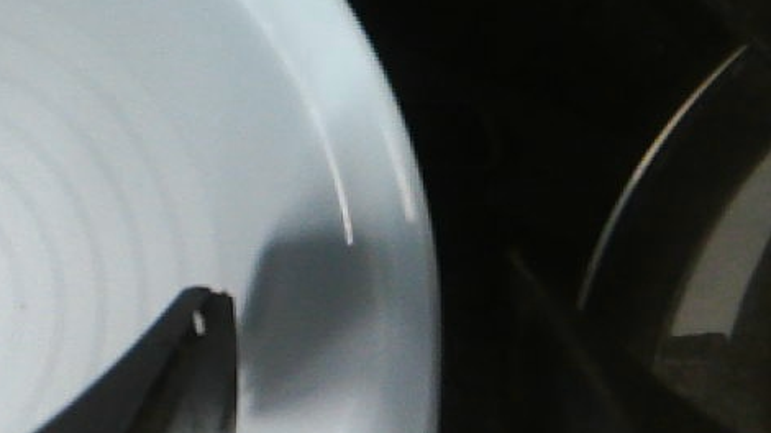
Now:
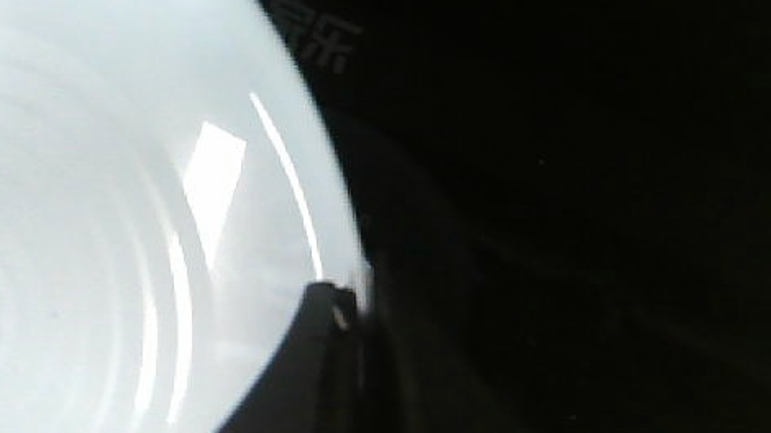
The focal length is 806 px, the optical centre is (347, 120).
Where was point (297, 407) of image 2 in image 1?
on the gripper
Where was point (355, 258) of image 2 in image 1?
moved
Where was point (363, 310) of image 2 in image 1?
on the gripper
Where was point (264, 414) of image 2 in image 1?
on the gripper
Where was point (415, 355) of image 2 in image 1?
on the gripper
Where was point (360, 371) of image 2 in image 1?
on the gripper
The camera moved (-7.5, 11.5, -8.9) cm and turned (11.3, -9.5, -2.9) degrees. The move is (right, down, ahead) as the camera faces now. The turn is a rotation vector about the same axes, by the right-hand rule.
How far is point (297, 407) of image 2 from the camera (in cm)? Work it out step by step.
Match in image 1: it moves with the camera, so can't triangulate
Depth by eye ≈ 8.0 cm
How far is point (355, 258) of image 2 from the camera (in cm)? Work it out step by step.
Match in image 1: it moved, so can't triangulate
Depth by eye ≈ 11.8 cm
